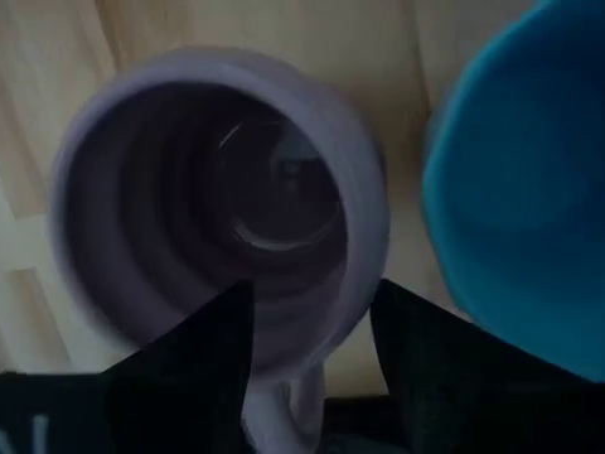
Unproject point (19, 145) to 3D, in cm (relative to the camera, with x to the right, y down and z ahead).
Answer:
(-15.4, -4.4, 21.3)

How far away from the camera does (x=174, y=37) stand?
0.619 ft

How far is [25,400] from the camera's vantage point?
3.3cm

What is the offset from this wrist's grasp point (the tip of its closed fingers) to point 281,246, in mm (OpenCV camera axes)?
(-13, -12, 54)

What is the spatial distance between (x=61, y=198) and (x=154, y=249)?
1.43 inches

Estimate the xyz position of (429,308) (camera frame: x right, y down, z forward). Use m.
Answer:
(0.027, 0.017, 0.088)

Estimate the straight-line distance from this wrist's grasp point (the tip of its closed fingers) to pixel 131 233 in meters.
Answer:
0.062

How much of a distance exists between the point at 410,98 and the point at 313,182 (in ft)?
0.194

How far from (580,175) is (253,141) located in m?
0.135

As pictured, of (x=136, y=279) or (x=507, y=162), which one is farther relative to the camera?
(x=507, y=162)

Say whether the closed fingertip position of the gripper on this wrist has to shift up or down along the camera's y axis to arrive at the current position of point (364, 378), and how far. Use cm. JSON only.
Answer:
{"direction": "down", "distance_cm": 6.0}

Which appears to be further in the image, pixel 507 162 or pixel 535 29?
pixel 507 162

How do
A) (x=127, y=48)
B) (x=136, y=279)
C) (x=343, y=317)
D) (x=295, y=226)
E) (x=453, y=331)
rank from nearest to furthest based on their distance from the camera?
(x=453, y=331) < (x=343, y=317) < (x=136, y=279) < (x=295, y=226) < (x=127, y=48)

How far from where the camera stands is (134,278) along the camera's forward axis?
0.121 metres

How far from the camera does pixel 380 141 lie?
18.7 centimetres

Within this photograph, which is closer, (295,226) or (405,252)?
(295,226)

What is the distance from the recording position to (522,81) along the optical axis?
169 millimetres

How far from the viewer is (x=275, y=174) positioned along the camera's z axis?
165 mm

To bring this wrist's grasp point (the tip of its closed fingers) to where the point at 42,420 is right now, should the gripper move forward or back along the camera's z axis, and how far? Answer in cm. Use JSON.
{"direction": "back", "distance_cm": 7.7}

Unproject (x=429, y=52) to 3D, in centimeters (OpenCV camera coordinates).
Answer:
(5.3, -7.4, 17.5)

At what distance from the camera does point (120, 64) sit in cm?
19.5

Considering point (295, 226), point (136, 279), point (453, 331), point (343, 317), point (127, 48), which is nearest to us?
point (453, 331)

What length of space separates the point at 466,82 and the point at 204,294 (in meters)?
0.097

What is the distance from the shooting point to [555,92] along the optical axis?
0.549 ft

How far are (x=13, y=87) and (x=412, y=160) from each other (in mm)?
207

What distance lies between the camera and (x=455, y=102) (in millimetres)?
97

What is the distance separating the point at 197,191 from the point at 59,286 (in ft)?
0.449
